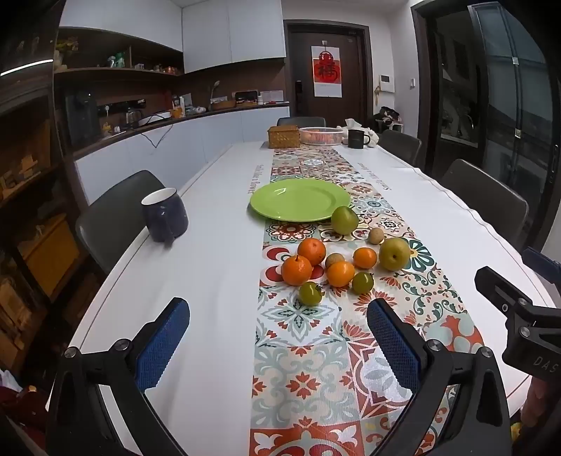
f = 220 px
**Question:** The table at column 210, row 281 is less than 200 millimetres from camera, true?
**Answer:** No.

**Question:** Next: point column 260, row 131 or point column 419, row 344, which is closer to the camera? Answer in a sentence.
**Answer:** Of the two, point column 260, row 131 and point column 419, row 344, the one nearest the camera is point column 419, row 344.

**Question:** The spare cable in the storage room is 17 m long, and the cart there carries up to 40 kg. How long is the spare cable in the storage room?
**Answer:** 17 m

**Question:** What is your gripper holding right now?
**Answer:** Nothing

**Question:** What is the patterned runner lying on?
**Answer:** The patterned runner is lying on the white table.

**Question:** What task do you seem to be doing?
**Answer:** I seem to be getting ready to pick up the fruit, perhaps to put it on the green plate.

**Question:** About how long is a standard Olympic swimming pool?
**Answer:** 50 metres

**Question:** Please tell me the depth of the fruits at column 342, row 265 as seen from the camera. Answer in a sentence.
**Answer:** The depth of the fruits at column 342, row 265 is 265 millimetres.

